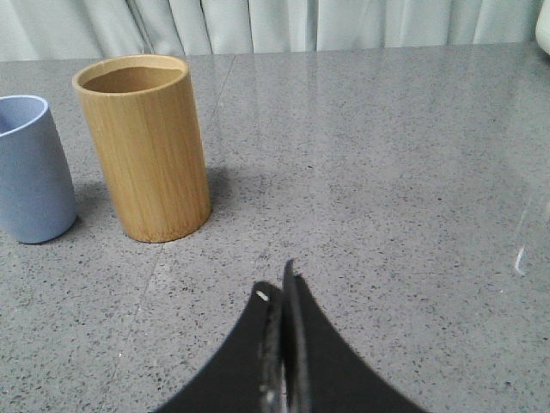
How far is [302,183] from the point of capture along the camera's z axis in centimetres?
41.0

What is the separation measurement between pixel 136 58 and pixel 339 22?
45.2 centimetres

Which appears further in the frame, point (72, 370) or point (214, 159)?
point (214, 159)

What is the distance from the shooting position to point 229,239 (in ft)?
1.150

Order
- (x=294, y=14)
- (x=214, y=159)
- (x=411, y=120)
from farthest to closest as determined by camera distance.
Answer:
1. (x=294, y=14)
2. (x=411, y=120)
3. (x=214, y=159)

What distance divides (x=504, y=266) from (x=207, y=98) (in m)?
0.422

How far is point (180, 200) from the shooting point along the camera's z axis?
335mm

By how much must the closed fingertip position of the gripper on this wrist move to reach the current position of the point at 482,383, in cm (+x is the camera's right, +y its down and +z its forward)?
(11.6, 7.4, 12.5)

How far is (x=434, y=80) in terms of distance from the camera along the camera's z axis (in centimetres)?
59.3

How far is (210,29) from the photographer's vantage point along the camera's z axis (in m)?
0.709

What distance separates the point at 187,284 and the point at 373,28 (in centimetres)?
56.3

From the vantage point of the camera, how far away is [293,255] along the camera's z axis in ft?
1.087

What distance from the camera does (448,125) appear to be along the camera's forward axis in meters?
0.488

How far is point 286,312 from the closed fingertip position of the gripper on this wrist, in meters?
0.022

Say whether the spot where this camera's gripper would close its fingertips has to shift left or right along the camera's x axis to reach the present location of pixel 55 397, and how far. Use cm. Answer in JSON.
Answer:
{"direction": "left", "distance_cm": 12.9}

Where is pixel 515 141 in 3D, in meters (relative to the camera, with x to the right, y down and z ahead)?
(0.256, -0.058, 0.450)

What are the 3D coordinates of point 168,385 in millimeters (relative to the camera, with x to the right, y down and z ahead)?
(-61, 111, 251)

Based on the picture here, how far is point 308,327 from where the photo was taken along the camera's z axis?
8.7cm

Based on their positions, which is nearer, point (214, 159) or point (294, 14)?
point (214, 159)

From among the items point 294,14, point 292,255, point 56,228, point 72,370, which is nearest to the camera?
point 72,370

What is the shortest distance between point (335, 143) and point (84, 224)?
26.7 centimetres

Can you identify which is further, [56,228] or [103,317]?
[56,228]

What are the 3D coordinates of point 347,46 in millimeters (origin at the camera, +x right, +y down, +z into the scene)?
(127, -252, 717)

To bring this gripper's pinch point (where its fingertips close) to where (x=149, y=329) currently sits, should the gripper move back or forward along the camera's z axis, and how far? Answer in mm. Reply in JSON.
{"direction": "forward", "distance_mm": 167}

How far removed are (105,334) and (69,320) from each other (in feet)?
0.103

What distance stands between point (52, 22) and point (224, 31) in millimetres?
290

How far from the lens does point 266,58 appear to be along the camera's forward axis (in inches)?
27.77
